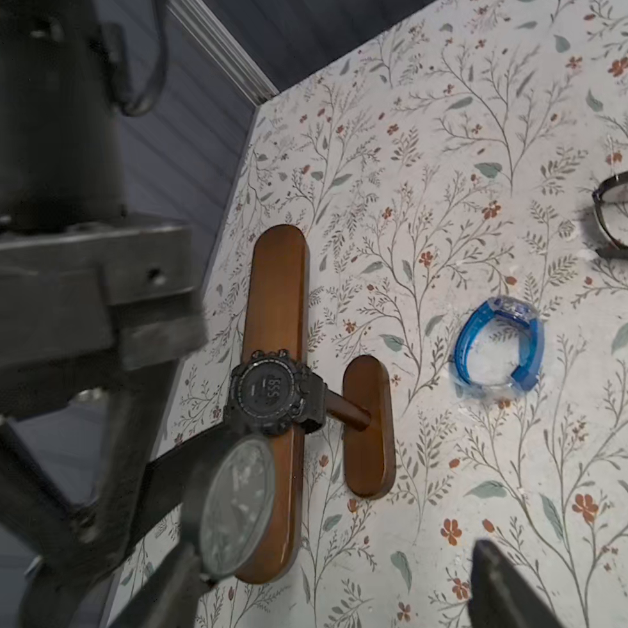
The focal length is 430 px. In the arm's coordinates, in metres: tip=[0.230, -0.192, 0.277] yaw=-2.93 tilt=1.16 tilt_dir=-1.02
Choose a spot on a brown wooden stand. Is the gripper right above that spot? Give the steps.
Brown wooden stand: pixel (276, 320)
Going straight down, the gripper lands at: (578, 597)
Gap right in the picture ≈ -0.124 m
Gap up in the picture ≈ 0.164 m
Picture right, in the arm's axes = (cos(yaw), sin(yaw)) = (cos(-2.93), sin(-2.93)) = (-0.978, -0.210)
Picture up, in the arm's axes = (-sin(yaw), cos(yaw)) = (0.210, -0.978)
Move = gap right × picture right + gap up × picture up = -0.124 × (-0.978, -0.210) + 0.164 × (0.210, -0.978) = (0.156, -0.134) m
Goal = tip + move = (0.230, -0.192) + (0.156, -0.134) = (0.386, -0.326) m
Distance to move = √(0.156² + (-0.134)²) = 0.206 m
Lined up (within 0.02 m)? 0.206 ≥ 0.02, so no
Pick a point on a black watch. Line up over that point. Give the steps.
Black watch: pixel (626, 187)
Going straight down, the gripper lands at: (578, 597)
Gap right in the picture ≈ 0.114 m
Gap up in the picture ≈ 0.252 m
Picture right, in the arm's axes = (cos(yaw), sin(yaw)) = (cos(-2.93), sin(-2.93)) = (-0.978, -0.210)
Picture up, in the arm's axes = (-sin(yaw), cos(yaw)) = (0.210, -0.978)
Move = gap right × picture right + gap up × picture up = 0.114 × (-0.978, -0.210) + 0.252 × (0.210, -0.978) = (-0.059, -0.270) m
Goal = tip + move = (0.230, -0.192) + (-0.059, -0.270) = (0.171, -0.462) m
Distance to move = √((-0.059)² + (-0.270)²) = 0.276 m
Lined up before the move (within 0.02 m)? 0.276 ≥ 0.02, so no
